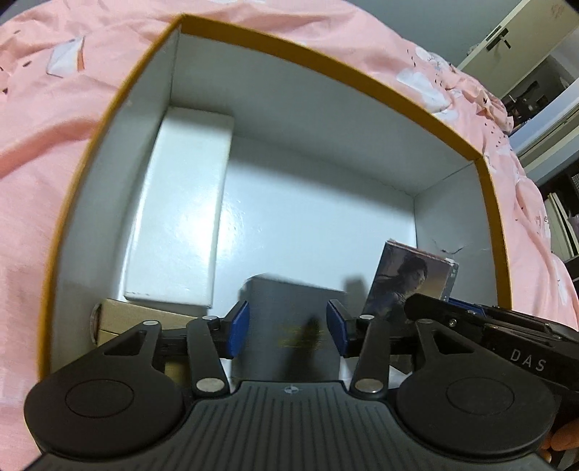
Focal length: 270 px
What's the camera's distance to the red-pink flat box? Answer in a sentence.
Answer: I can't spot any red-pink flat box.
Point to a long white box.
Answer: (180, 217)
